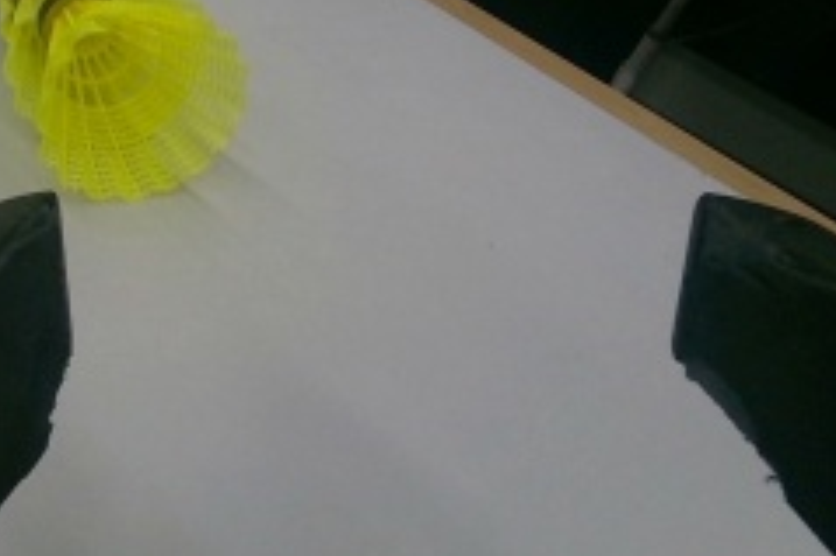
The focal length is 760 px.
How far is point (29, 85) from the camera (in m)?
0.232
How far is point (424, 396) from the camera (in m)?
0.212
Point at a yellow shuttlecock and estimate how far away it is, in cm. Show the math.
Pixel: (124, 68)
Edges: (14, 90), (209, 21)
Size in the image = sqrt((209 - 14)^2 + (90 - 21)^2) = 207 px
Actual size: about 6.3 cm
Depth = focal length * actual size / size in the image = 760 * 6.3 / 207 = 23.1 cm
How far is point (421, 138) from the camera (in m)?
0.328
